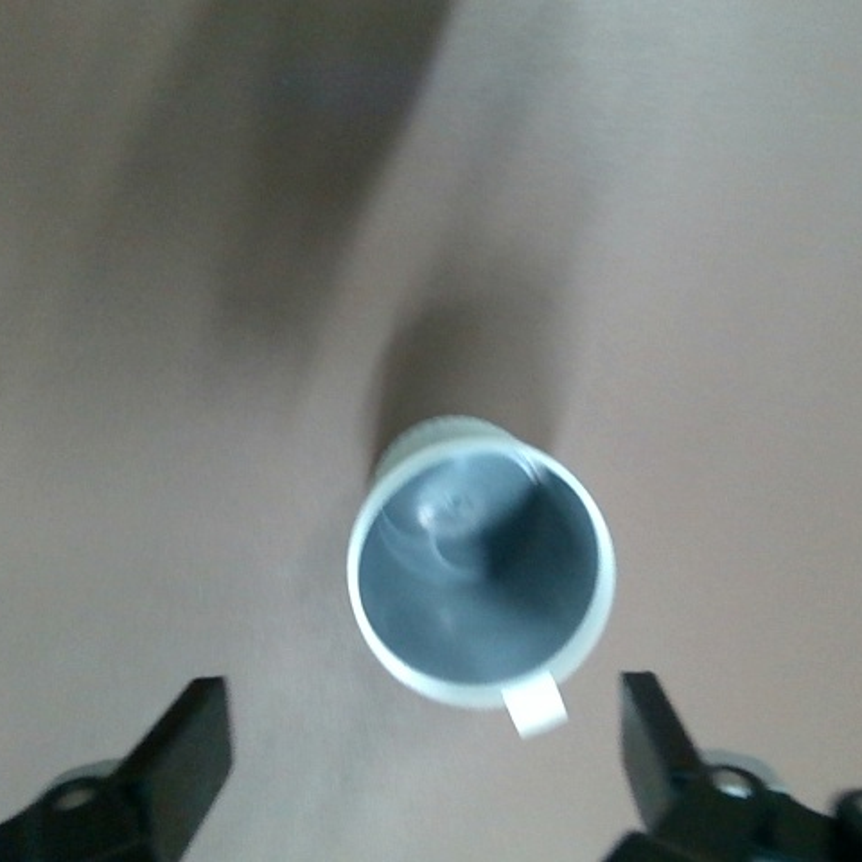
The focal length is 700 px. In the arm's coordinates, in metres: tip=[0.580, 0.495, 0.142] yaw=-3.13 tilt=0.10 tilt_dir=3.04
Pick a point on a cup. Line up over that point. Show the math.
Cup: at (482, 566)
Where the gripper would land: (413, 549)
Error right in the image ≈ 0.027 m
Error up in the image ≈ -0.008 m
Image right, in the arm's axes = (cos(yaw), sin(yaw)) = (cos(-3.13), sin(-3.13)) = (-1.000, -0.012)
Image up, in the arm's axes = (-sin(yaw), cos(yaw)) = (0.012, -1.000)
Move = error right * image right + error up * image up = 0.027 * (-1.000, -0.012) + (-0.008) * (0.012, -1.000) = (-0.027, 0.008) m
Goal = tip + move = (0.580, 0.495) + (-0.027, 0.008) = (0.553, 0.503) m
Distance to move = sqrt((-0.027)^2 + 0.008^2) = 0.028 m
Lined up already (within 0.02 m)? 0.028 >= 0.02, so no
